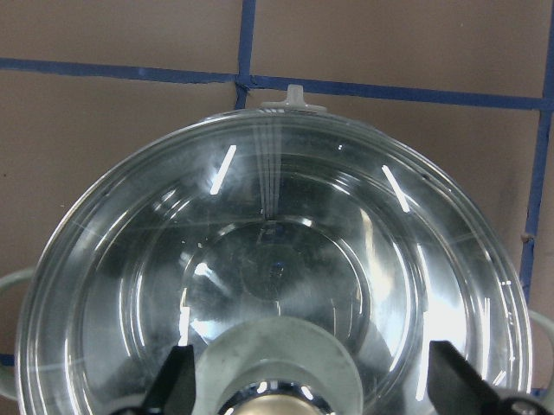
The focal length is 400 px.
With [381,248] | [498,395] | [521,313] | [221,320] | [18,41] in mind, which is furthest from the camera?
[18,41]

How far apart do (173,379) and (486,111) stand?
0.30 metres

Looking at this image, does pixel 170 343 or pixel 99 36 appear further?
pixel 99 36

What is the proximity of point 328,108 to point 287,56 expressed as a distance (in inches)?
2.02

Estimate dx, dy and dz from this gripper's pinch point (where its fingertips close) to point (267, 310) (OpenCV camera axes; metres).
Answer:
(-0.021, 0.018, 0.133)

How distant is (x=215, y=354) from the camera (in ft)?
0.53

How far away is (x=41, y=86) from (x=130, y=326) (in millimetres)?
205

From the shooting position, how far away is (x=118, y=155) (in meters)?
0.32

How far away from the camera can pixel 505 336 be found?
195 mm

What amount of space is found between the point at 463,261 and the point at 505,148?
16.5cm

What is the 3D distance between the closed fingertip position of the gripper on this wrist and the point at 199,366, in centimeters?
4.5

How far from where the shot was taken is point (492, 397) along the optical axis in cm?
11.0

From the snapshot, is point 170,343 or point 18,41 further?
point 18,41

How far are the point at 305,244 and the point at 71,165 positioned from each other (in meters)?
0.20

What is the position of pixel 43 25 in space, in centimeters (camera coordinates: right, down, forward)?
(-18.5, -13.9, 30.9)

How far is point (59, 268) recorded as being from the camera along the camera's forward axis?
19.2 cm

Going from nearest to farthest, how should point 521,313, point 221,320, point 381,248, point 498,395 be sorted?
point 498,395 → point 521,313 → point 381,248 → point 221,320

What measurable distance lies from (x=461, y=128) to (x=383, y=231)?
0.12 metres

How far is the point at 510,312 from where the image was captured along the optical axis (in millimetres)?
191

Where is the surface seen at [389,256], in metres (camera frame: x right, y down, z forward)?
(0.072, 0.034, 0.266)

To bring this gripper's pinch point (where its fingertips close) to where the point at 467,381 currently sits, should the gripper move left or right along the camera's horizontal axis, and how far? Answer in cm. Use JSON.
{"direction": "right", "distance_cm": 4.3}

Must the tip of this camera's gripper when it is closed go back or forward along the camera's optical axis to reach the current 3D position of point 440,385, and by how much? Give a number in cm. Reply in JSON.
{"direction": "back", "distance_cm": 2.5}

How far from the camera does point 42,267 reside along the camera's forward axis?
0.19 metres

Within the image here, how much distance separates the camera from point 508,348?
195 mm

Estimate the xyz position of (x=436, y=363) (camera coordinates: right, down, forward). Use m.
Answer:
(0.053, 0.055, 0.138)

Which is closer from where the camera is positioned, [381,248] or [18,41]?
[381,248]

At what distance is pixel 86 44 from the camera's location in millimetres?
310
